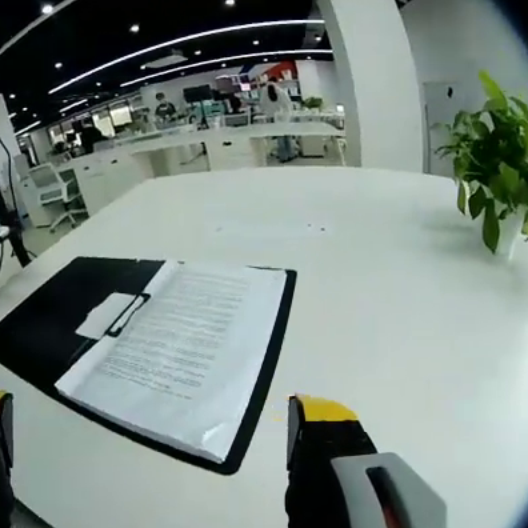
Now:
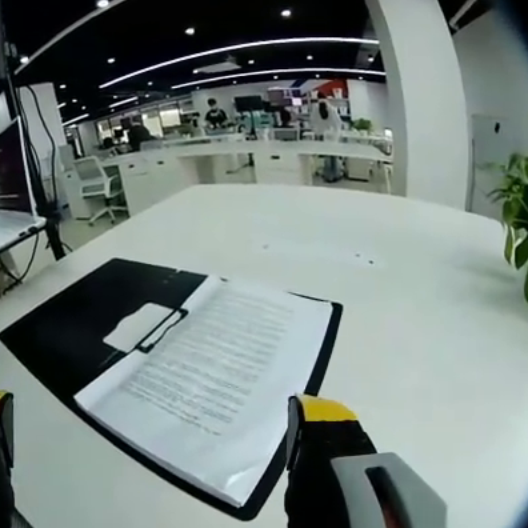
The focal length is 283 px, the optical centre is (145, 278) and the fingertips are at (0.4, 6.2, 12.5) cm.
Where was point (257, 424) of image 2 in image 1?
[224, 385]
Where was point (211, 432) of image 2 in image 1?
[182, 397]
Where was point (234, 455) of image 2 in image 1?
[206, 414]
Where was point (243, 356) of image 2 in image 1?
[204, 327]
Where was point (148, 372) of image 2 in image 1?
[119, 353]
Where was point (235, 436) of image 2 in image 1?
[205, 398]
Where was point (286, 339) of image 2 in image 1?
[244, 307]
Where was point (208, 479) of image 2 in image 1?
[185, 438]
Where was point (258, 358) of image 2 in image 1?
[218, 326]
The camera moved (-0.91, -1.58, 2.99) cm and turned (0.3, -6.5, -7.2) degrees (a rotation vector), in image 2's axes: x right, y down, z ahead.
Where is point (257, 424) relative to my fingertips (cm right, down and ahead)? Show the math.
In image 1: (224, 385)
Lens distortion: too large to triangulate
Estimated depth: about 22.3 cm
Right of the camera: about 10.4 cm
Down from the camera: about 13.7 cm
From the fingertips = (right, down, depth) - fingertips = (10.4, 13.7, 22.3) - (0.4, 6.2, 12.5) = (10.0, 7.5, 9.8) cm
Between the fingers? no
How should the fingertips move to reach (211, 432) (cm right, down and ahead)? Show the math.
In image 1: (182, 397)
Lens distortion: too large to triangulate
Estimated depth: about 23.0 cm
Right of the camera: about 6.2 cm
Down from the camera: about 14.4 cm
From the fingertips = (right, down, depth) - fingertips = (6.2, 14.4, 23.0) - (0.4, 6.2, 12.5) = (5.8, 8.2, 10.5) cm
Between the fingers? no
